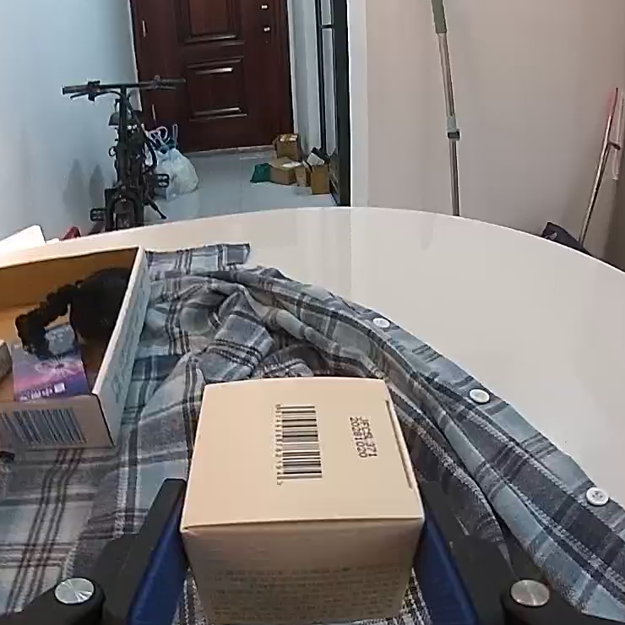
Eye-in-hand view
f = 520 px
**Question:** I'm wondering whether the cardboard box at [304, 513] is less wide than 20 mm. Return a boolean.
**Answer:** False

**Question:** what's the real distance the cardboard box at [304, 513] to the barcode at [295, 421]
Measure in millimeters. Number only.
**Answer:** 28

